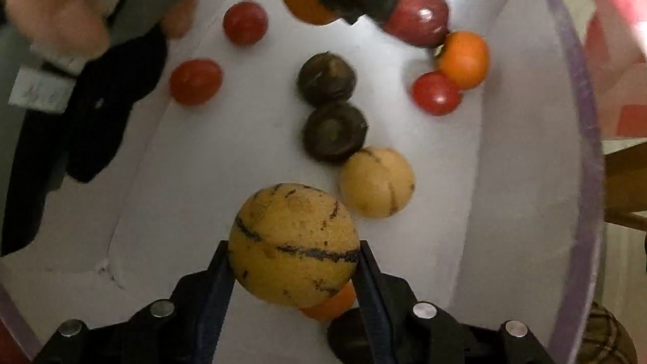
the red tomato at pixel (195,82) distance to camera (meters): 0.20
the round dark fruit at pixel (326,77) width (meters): 0.04
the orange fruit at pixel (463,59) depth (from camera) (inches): 7
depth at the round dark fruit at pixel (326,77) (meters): 0.19
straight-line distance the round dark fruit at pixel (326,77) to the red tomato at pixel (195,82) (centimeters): 9
